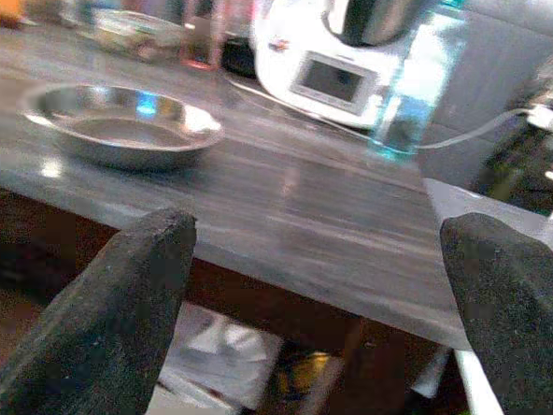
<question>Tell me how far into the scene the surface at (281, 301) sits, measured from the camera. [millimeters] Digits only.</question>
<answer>273</answer>
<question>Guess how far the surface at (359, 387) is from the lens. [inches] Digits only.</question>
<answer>12.2</answer>
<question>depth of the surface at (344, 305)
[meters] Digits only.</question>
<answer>0.253</answer>
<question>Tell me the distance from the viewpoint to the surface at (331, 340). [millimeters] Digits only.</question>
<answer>295</answer>
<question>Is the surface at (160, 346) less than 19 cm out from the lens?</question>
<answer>yes</answer>
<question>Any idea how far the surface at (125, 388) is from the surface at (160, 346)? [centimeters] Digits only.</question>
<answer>1.3</answer>
